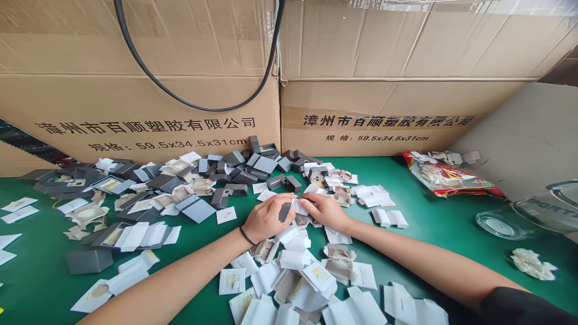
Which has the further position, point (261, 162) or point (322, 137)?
point (322, 137)

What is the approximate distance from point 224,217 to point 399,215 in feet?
1.29

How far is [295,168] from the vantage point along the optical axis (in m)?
0.45

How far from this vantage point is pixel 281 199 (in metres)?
0.26

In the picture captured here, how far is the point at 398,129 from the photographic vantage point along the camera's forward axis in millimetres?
424

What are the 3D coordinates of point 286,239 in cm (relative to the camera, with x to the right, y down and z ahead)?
(-0.4, 18.6, 26.6)

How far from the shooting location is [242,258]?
245mm

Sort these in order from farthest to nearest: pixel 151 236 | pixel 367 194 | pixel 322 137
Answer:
pixel 322 137
pixel 367 194
pixel 151 236

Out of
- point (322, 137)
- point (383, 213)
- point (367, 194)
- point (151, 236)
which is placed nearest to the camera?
point (151, 236)

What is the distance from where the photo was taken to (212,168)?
0.40m

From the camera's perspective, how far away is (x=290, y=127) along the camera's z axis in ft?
1.36

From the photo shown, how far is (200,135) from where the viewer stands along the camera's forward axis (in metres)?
0.38

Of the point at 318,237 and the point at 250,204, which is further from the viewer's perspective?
the point at 250,204

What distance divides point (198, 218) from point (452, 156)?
0.79 meters

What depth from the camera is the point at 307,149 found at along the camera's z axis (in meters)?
0.49

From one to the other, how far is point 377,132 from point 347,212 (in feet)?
1.04

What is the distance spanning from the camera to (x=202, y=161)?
0.40 meters

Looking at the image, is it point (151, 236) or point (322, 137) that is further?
point (322, 137)

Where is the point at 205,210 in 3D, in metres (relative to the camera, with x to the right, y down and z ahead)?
(-0.184, 0.138, 0.319)

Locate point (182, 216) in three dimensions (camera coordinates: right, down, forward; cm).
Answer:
(-24.3, 16.2, 33.1)

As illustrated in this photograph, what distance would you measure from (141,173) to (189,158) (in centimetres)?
13.0

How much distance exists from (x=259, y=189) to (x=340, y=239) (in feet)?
0.78

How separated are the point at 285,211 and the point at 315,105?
323mm
